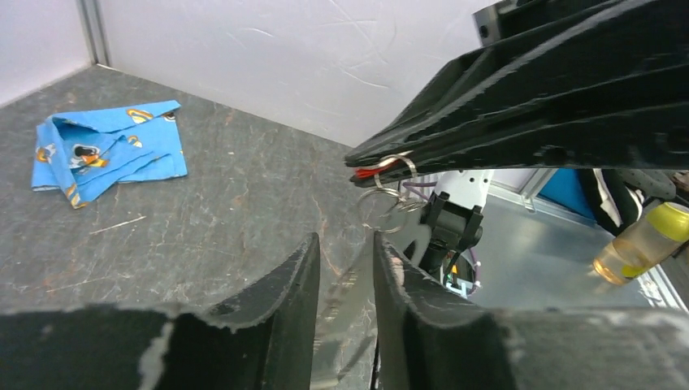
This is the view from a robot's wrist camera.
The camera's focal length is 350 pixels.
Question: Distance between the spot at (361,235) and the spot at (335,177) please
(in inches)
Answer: 5.7 inches.

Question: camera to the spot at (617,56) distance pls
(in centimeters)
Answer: 10.0 centimeters.

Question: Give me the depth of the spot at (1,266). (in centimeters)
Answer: 40.9 centimeters.

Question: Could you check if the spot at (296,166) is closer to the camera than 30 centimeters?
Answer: No.

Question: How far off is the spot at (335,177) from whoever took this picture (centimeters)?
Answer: 68.6 centimeters.

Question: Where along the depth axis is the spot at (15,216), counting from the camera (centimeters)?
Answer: 45.8 centimeters.

